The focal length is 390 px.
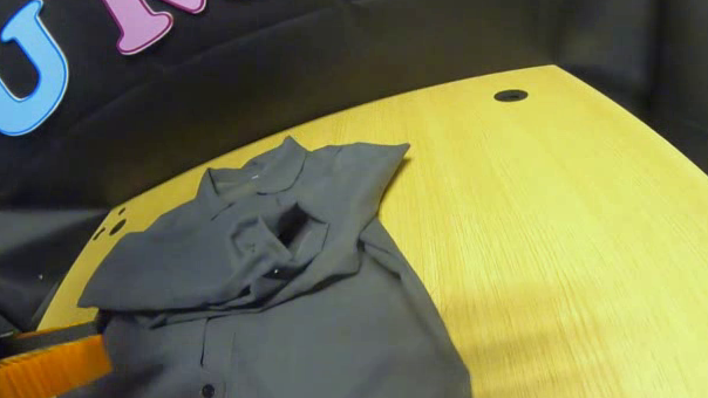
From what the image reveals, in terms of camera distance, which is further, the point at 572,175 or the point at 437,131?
the point at 437,131

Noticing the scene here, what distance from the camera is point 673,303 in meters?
0.185

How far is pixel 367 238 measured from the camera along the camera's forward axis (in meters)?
0.340

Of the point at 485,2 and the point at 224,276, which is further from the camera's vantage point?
the point at 485,2

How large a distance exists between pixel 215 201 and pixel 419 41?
455 mm

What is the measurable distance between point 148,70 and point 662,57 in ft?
2.974

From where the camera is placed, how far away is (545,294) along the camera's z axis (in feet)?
0.793

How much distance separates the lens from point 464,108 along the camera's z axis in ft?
1.825

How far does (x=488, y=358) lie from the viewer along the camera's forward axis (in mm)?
218

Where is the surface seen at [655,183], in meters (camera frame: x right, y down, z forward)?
(0.294, -0.036, 0.286)

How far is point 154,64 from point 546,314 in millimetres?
716

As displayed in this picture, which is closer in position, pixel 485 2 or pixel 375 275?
pixel 375 275

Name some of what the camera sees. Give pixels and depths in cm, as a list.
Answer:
- table (634, 249): 23.8 cm
- shirt (294, 355): 28.5 cm

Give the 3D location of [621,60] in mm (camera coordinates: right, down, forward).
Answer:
(471, -326, 523)

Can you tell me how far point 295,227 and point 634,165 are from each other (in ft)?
1.211

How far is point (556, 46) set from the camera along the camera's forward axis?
58.0 centimetres

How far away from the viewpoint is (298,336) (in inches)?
11.86

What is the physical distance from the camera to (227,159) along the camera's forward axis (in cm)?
74.4
